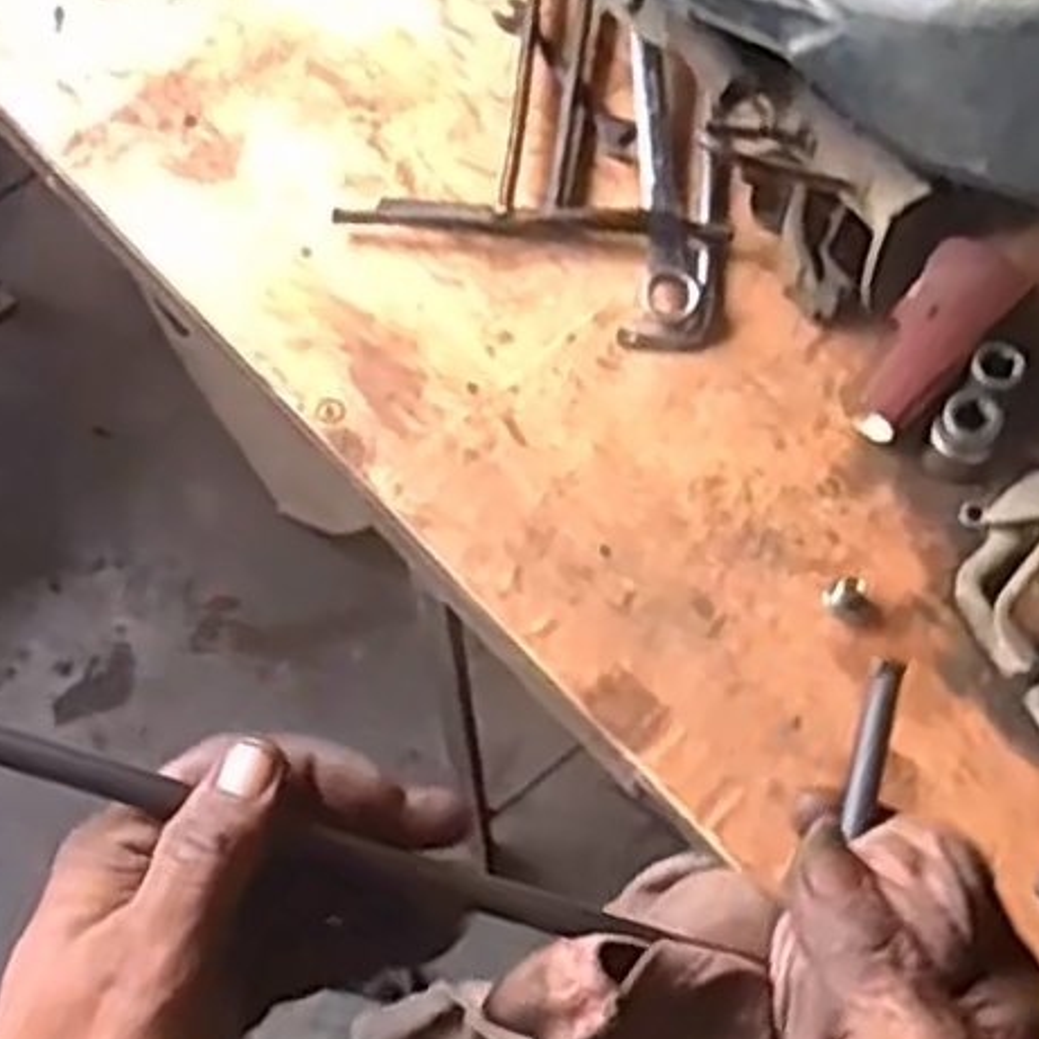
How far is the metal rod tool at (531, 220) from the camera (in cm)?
74.6
